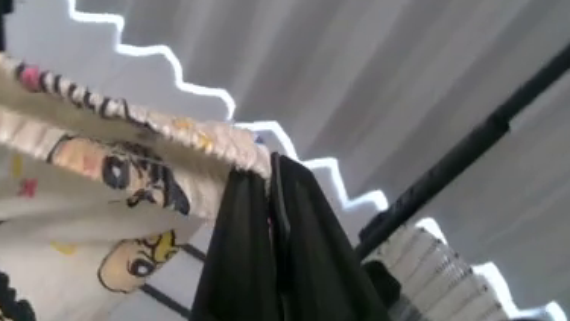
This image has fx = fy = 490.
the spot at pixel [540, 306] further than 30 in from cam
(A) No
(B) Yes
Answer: (B) Yes
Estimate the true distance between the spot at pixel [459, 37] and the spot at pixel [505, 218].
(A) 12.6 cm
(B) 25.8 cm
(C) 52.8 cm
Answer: (C) 52.8 cm
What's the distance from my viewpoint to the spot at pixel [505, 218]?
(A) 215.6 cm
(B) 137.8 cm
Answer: (B) 137.8 cm
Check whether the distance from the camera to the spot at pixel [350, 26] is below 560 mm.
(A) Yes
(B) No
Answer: (B) No
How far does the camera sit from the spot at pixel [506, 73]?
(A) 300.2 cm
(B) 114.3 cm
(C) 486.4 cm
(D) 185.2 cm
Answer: (B) 114.3 cm
